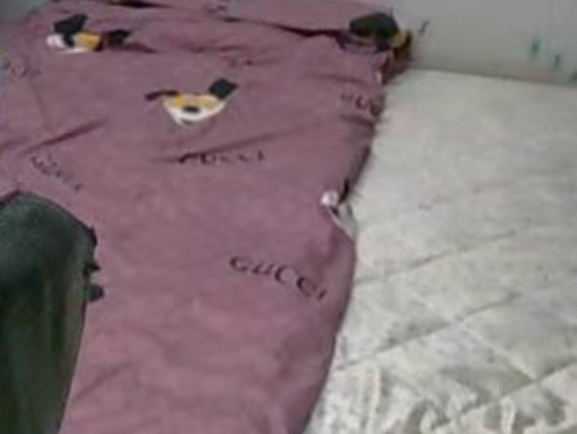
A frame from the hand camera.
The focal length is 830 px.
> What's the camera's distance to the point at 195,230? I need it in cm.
82.7 centimeters, roughly.
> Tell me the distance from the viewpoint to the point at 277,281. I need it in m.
Roughly 0.753 meters.
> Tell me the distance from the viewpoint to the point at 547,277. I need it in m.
0.827 meters or so.
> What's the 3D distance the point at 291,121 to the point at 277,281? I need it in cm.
The distance is about 34.9 centimeters.
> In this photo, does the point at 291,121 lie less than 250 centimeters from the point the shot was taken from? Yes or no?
yes
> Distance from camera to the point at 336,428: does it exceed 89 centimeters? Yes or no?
no
